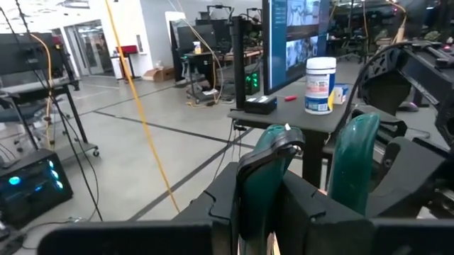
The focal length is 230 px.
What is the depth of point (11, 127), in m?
3.42
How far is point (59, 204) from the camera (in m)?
2.34
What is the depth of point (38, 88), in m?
2.72
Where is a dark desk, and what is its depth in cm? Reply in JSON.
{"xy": [284, 116], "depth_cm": 97.4}
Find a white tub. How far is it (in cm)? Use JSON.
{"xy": [320, 84], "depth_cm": 90.3}
